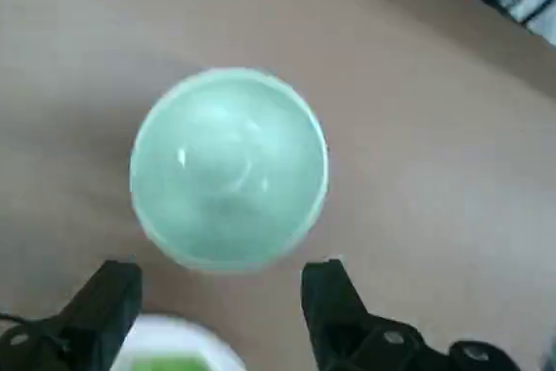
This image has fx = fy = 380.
Q1. What would you say the width of the pale green bowl located at x=229, y=166 is? (Unit: inches) Tell me briefly.
A1. Something like 4.9 in.

Q2. What is the distance between the camera and the pale green bowl located at x=229, y=166? (Unit: inches) Answer in a sentence.
A2. I'd say 10.6 in.

